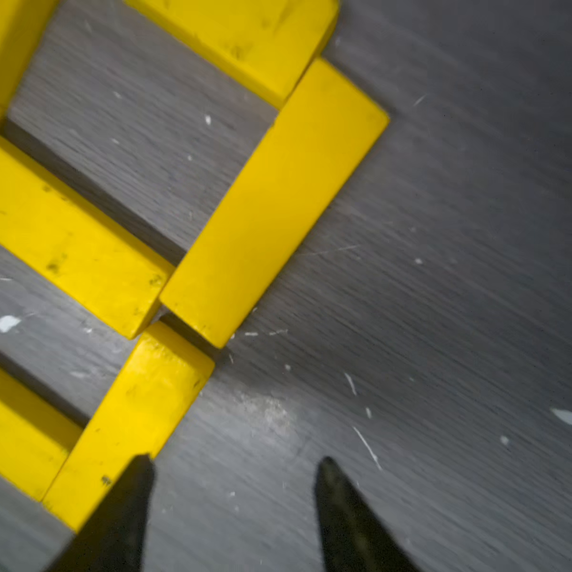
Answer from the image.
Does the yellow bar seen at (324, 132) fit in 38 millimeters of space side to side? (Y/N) Y
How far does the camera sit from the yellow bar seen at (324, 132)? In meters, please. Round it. I'd estimate 0.10 meters.
